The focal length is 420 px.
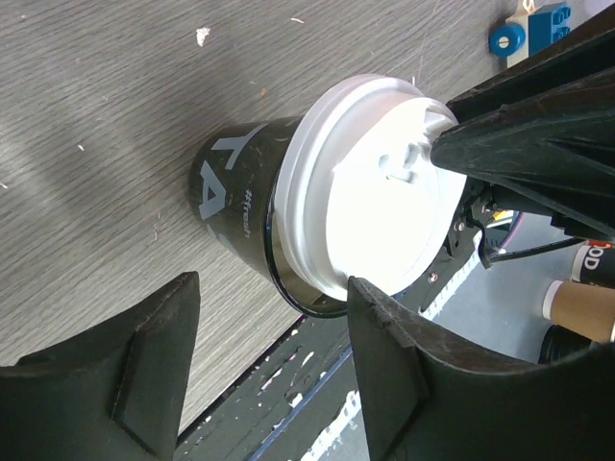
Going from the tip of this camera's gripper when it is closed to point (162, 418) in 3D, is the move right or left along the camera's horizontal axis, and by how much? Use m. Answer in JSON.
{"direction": "left", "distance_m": 0.023}

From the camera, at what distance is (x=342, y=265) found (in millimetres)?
149

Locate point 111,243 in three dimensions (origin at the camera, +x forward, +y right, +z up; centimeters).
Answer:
(19.6, -9.6, -0.6)

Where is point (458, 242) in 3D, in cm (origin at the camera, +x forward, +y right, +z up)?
(42.1, 14.9, -1.2)

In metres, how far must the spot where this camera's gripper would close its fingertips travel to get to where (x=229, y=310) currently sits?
0.115

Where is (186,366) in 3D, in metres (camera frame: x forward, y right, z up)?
(0.125, -0.037, -0.042)

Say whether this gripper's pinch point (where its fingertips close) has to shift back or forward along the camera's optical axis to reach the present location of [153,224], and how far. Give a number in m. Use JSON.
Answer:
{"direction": "forward", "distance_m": 0.060}

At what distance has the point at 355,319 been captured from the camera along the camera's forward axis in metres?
0.131

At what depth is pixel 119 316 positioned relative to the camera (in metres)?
0.099

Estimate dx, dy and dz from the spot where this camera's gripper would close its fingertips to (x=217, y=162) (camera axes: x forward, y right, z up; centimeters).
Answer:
(4.0, -2.8, 5.0)

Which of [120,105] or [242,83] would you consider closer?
[120,105]

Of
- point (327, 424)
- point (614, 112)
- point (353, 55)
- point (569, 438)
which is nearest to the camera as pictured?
point (569, 438)

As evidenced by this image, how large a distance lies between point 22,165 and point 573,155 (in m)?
0.203

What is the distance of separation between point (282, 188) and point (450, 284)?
1.121ft

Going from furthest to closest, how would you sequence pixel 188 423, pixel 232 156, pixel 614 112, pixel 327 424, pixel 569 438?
pixel 327 424
pixel 188 423
pixel 232 156
pixel 614 112
pixel 569 438

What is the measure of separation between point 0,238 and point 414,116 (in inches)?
6.80

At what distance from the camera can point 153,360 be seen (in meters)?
0.091

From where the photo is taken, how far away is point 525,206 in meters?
0.411

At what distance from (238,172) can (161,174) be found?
0.058 metres

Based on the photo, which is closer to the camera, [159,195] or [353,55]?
[159,195]

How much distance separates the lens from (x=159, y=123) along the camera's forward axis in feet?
0.659

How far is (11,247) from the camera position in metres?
0.167

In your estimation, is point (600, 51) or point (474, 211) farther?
point (474, 211)

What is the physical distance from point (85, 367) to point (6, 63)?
0.150m

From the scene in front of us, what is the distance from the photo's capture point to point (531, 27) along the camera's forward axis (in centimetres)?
37.8

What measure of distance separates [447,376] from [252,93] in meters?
0.204

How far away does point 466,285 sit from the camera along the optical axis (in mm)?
465
